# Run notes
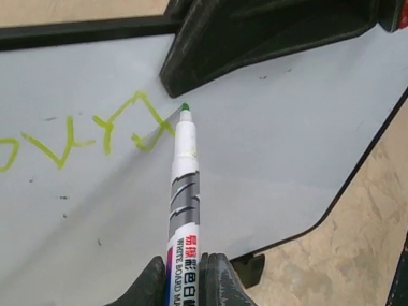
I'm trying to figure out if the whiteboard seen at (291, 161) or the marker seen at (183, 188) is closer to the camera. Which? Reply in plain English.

Closer: the marker

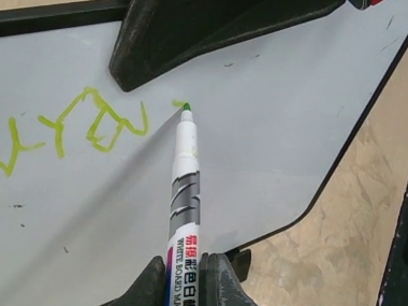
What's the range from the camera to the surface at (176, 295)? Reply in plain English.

It's about 10.1 cm away.

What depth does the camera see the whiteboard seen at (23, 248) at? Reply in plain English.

The whiteboard seen at (23, 248) sits about 20.3 cm away.

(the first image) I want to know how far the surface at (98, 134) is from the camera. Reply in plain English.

About 17.9 cm from the camera.

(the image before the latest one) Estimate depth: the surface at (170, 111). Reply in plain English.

About 18.9 cm from the camera.

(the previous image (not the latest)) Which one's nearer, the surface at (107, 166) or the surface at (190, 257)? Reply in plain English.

The surface at (190, 257) is closer to the camera.

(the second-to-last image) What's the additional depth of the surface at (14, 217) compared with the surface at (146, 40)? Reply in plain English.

Depth difference is 3.7 cm.

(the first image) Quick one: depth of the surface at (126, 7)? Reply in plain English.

Close to 45.2 cm.

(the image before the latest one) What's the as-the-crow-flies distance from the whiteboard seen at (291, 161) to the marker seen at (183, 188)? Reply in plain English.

The distance is about 12.8 cm.

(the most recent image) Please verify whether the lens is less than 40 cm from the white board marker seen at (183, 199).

Yes.

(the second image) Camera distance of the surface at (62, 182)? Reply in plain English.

About 18.3 cm.

